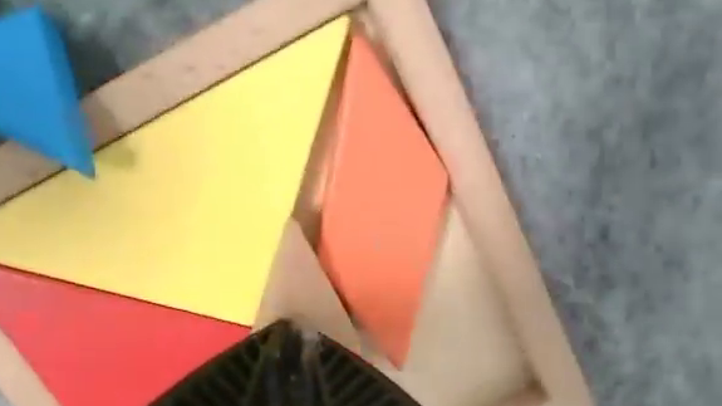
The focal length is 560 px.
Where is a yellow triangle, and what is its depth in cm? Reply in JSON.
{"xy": [195, 201], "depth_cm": 11.8}
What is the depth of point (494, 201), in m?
0.127
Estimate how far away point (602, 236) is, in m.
0.137
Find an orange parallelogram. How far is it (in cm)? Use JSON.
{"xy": [384, 215], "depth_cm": 12.3}
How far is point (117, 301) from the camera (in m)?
0.124
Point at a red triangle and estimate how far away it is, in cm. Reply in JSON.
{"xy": [96, 341], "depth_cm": 12.6}
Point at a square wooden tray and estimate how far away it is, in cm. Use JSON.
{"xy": [509, 263], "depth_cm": 13.3}
